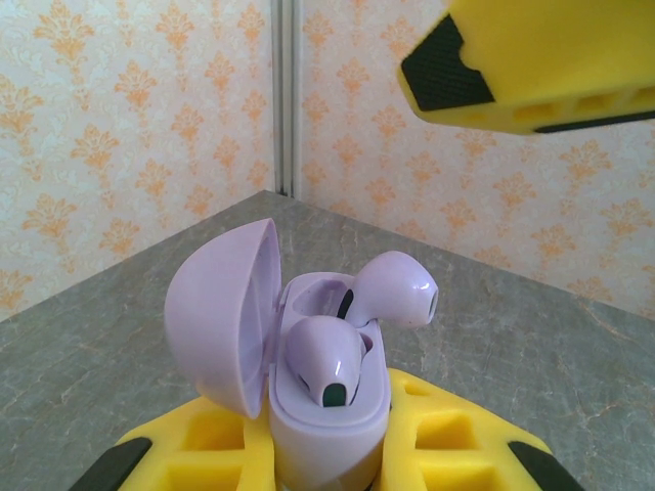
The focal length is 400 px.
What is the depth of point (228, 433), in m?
0.070
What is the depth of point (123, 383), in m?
0.389
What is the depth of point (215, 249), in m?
0.072
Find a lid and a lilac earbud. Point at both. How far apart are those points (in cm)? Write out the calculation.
Lid: pixel (223, 292), depth ≈ 6.2 cm
Lilac earbud: pixel (394, 291), depth ≈ 7.5 cm
Offset in the image plane ≈ 2.9 cm
Depth offset = 7.5 − 6.2 = 1.3 cm
Straight-line distance = √(offset in the image plane² + depth offset²) = √(2.9² + 1.3²) = 3.2 cm
